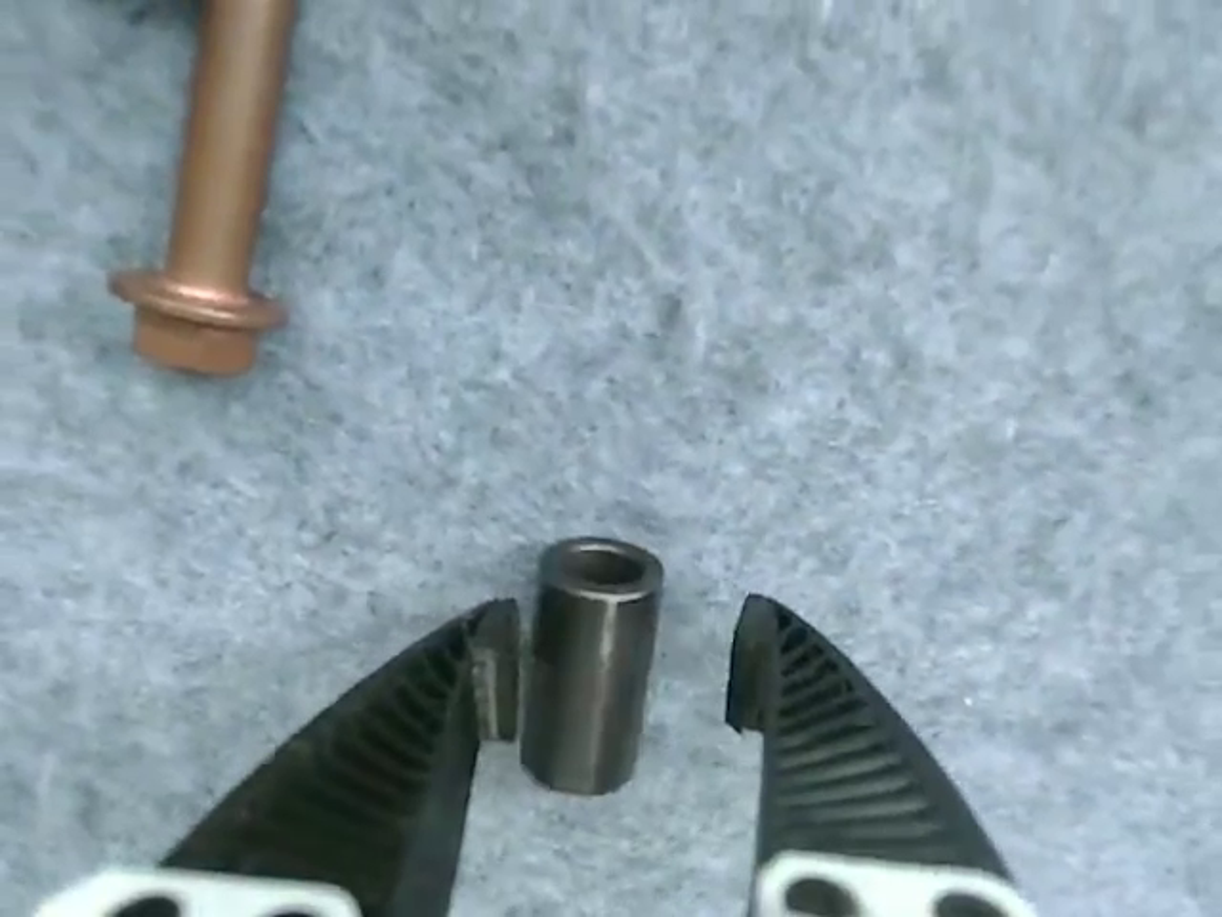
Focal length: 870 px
> narrower than 30 millimetres, the upright sleeve? Return JSON.
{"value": true}
> If I'm looking through this camera, how far away is the upright sleeve? Report lengths in millimetres. Return JSON.
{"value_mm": 110}
> Length of the upright sleeve? Report lengths in millimetres. Return JSON.
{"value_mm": 34}
